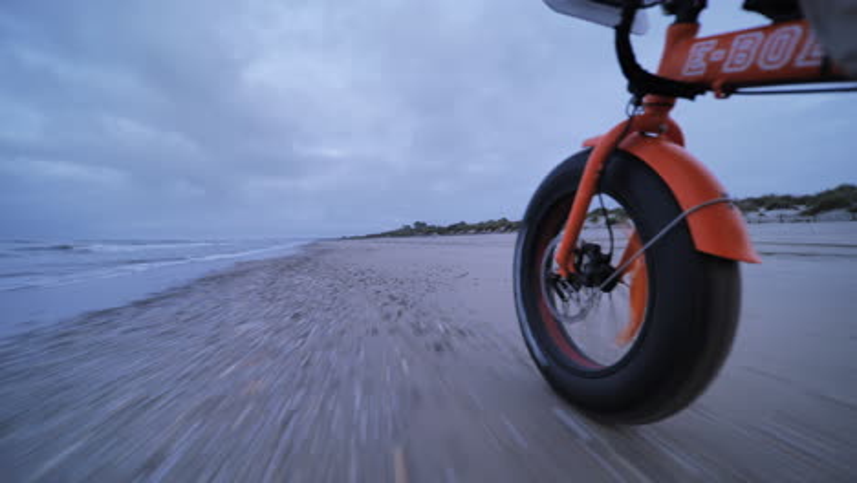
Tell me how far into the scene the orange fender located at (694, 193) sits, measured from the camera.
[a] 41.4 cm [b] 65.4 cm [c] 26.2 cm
b
